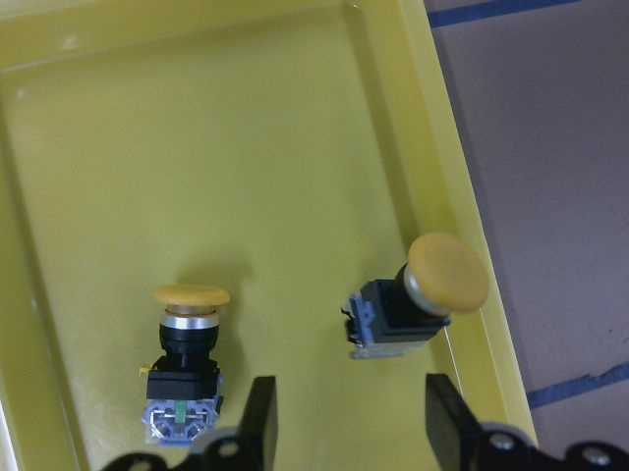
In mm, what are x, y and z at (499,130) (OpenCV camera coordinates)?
(112, -65, 280)

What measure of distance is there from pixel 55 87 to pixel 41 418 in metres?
0.176

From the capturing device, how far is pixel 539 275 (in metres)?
0.279

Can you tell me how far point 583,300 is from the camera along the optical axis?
0.281 metres

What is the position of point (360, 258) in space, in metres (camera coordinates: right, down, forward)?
(0.025, 0.013, 0.265)

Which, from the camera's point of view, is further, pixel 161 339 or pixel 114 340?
pixel 114 340

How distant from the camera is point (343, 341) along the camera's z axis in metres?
0.262

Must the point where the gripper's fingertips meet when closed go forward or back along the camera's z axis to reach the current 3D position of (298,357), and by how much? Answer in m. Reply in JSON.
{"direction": "forward", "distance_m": 0.099}

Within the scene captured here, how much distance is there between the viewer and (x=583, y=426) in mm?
279

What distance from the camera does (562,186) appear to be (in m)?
0.283

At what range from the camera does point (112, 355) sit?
0.249m

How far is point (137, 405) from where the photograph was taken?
0.249 m

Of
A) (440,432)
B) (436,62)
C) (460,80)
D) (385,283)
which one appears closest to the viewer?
(440,432)

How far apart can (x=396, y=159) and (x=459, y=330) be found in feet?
0.344

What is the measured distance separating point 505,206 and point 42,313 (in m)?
0.270

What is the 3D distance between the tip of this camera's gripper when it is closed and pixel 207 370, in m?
0.096

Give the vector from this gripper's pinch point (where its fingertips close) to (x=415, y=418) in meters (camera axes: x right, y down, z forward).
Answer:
(0.045, 0.048, 0.104)

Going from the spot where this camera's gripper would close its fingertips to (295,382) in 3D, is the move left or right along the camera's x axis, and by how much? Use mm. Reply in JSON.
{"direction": "left", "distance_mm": 24}

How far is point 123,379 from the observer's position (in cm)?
24.9

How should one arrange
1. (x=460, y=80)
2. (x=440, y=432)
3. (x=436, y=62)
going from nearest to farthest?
(x=440, y=432) < (x=436, y=62) < (x=460, y=80)

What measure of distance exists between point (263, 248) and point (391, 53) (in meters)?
0.133

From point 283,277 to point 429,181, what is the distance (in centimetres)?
9.8

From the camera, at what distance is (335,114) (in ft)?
0.878

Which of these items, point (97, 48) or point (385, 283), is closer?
point (385, 283)

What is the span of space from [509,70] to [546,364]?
0.598ft

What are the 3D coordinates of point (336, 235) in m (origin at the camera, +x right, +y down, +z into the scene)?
(0.012, 0.000, 0.264)

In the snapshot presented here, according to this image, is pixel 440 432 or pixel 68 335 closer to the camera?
pixel 440 432
